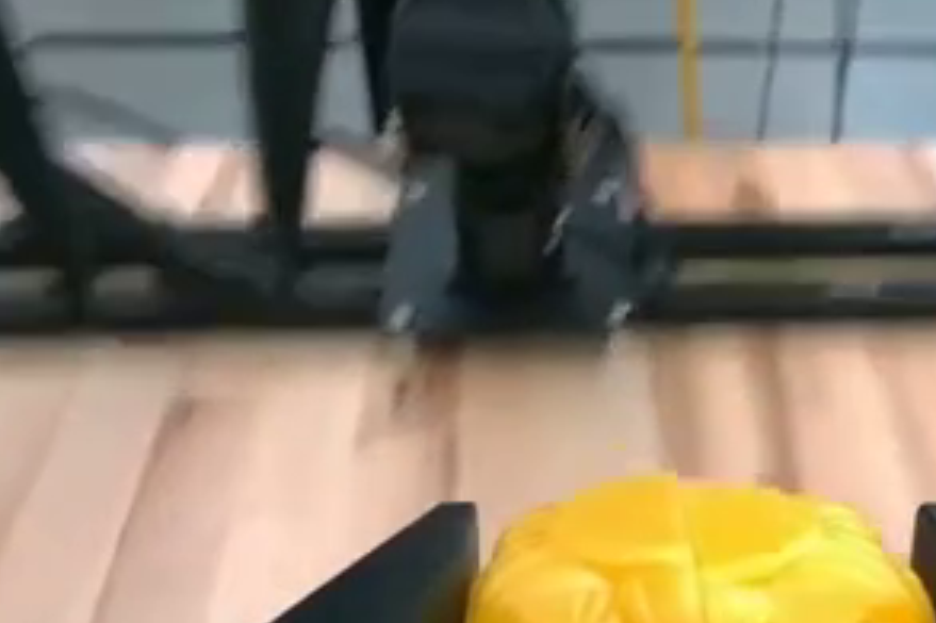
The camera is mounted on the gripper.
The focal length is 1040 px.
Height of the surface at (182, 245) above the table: 50 millimeters
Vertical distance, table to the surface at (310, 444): 0 millimeters
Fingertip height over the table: 271 millimeters
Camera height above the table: 360 millimeters
